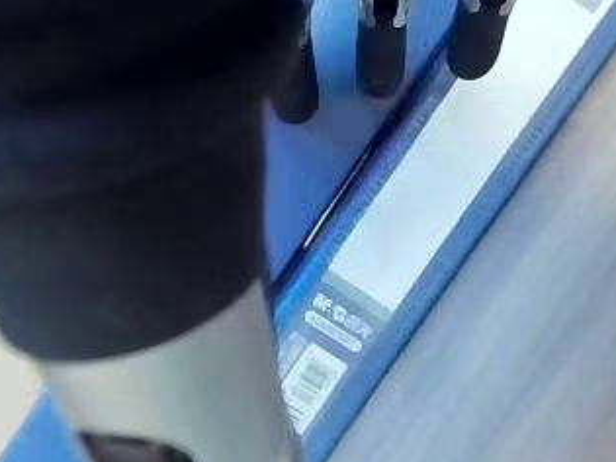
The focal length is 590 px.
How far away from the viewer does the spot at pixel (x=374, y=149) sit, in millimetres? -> 169 mm
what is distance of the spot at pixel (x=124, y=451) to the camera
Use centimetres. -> 6.6 cm
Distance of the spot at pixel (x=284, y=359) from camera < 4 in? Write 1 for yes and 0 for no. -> 0
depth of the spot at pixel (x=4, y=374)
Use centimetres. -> 38.1 cm
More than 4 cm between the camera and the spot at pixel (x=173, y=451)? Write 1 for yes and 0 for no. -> 1
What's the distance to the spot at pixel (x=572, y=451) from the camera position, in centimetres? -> 9.6 cm
